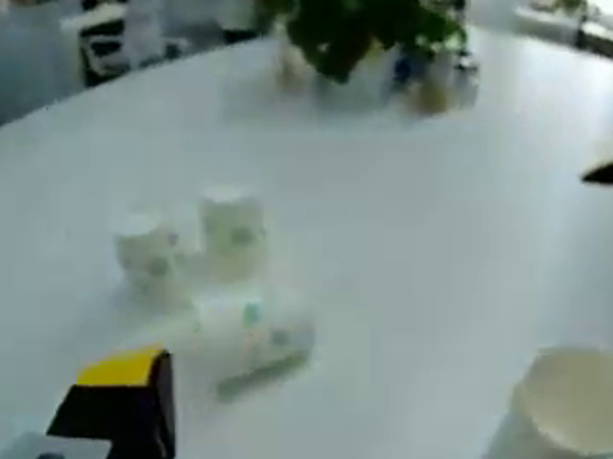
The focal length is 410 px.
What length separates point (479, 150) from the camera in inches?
23.40

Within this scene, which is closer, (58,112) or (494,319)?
(494,319)

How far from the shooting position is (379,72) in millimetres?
724

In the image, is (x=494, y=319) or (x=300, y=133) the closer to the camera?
(x=494, y=319)

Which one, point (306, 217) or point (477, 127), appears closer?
point (306, 217)

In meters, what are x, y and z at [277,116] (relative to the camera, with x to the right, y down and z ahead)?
(-0.055, -0.199, 0.714)

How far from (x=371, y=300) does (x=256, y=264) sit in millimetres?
112

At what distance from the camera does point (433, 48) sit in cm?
66.2

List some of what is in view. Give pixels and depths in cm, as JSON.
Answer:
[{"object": "potted plant", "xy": [358, 16], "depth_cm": 61.4}, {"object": "white tabletop", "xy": [392, 189], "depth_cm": 50.8}, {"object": "upright paper cup", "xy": [562, 411], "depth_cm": 16.2}]

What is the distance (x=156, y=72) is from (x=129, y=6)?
1365 millimetres

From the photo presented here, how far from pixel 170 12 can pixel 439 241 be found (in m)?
2.264

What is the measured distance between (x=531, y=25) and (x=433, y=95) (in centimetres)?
283.7

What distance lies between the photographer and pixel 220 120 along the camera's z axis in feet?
2.321

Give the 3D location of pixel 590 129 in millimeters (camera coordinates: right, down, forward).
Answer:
(572, -195, 668)

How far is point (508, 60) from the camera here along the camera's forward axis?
111.3 centimetres

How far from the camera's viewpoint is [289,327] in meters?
0.286

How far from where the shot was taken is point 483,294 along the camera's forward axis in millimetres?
356

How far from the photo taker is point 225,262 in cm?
37.4
